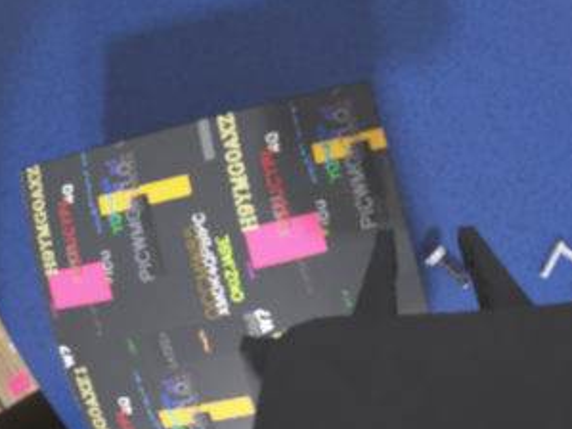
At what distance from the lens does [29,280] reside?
0.290 meters

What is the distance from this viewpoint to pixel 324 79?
0.278 meters

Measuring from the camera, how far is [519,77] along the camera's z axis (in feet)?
0.886

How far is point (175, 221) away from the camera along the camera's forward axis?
0.185m

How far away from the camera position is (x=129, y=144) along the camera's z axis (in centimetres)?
18.6

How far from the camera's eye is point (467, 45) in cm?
27.2

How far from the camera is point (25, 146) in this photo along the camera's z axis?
29.1cm
